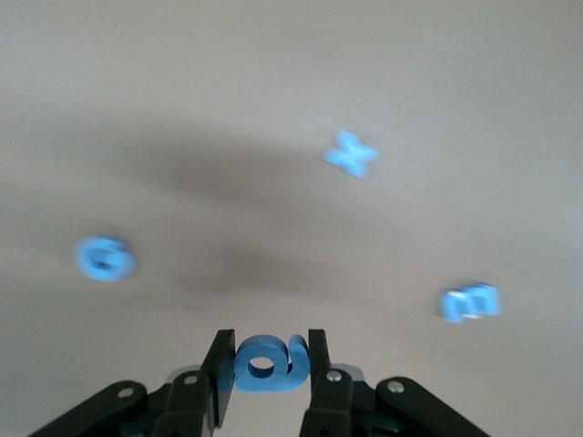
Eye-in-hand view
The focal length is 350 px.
* **camera-to-spot at pixel (249, 181) distance:** 25 cm
* **line length the spot at pixel (105, 91) to the spot at pixel (133, 238):** 10 cm
* **viewer distance to the spot at pixel (546, 154):** 25 cm
* **the spot at pixel (191, 361) depth value:** 27 cm
* **the spot at pixel (142, 375) camera distance:** 28 cm
* **farther item, the spot at pixel (105, 91) vs the spot at pixel (265, 408):** The spot at pixel (265, 408)
* **the spot at pixel (133, 238) z-depth:** 26 cm
